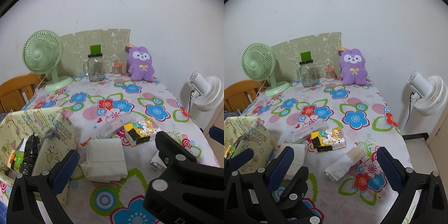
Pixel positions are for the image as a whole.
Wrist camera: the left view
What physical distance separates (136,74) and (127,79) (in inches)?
2.18

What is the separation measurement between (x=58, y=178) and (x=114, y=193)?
12.3 centimetres

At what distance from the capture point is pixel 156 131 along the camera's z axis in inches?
8.43

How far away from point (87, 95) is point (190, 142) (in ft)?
1.243

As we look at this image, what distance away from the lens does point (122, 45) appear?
20.96 inches

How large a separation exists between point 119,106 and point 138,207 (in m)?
0.284

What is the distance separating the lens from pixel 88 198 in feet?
0.439

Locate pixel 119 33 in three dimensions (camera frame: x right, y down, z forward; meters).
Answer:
(0.030, -0.453, 0.488)

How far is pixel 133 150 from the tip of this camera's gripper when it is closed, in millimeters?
98

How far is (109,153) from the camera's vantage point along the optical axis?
0.606 feet

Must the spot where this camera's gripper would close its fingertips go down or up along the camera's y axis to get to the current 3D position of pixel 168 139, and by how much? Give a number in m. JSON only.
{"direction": "up", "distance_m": 0.023}

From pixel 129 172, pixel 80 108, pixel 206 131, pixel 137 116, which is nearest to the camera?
pixel 129 172

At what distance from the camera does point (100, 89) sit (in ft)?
1.475

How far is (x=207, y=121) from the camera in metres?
0.938

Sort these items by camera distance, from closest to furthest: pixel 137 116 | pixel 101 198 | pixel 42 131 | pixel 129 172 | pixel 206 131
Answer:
pixel 101 198
pixel 129 172
pixel 42 131
pixel 137 116
pixel 206 131

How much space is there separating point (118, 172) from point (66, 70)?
26.05 inches

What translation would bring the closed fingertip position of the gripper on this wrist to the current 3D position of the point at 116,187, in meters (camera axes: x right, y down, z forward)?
(-0.006, 0.086, 0.023)

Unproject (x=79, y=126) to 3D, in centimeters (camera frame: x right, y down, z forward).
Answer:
(-8.8, 3.7, 27.8)

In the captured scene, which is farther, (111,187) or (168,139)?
(111,187)

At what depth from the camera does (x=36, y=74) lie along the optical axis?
547mm

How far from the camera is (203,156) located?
168mm

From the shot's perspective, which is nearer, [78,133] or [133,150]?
[133,150]

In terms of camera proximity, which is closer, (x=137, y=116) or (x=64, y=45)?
(x=137, y=116)

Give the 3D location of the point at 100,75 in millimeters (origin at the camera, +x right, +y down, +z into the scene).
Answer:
(-58, -181, 505)

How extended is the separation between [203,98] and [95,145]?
0.715 meters

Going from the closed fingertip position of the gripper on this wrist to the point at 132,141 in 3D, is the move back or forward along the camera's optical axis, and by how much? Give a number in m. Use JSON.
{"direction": "forward", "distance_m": 0.081}

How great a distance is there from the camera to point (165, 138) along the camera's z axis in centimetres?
8.1
